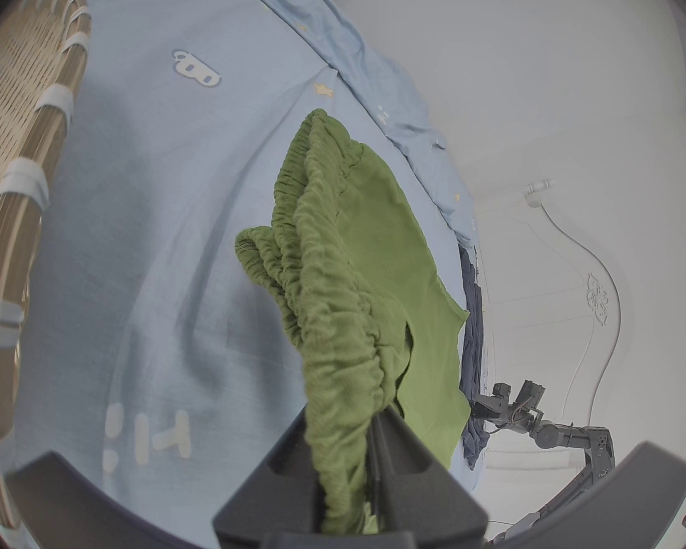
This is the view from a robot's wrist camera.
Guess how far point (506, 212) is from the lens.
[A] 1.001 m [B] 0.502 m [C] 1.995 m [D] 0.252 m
[A]
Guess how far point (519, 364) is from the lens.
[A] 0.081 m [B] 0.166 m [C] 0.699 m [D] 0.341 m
[C]
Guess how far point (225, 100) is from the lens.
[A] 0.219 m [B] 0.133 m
[B]
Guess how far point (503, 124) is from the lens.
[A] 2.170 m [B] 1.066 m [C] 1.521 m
[B]
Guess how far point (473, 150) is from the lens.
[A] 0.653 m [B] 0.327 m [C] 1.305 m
[C]
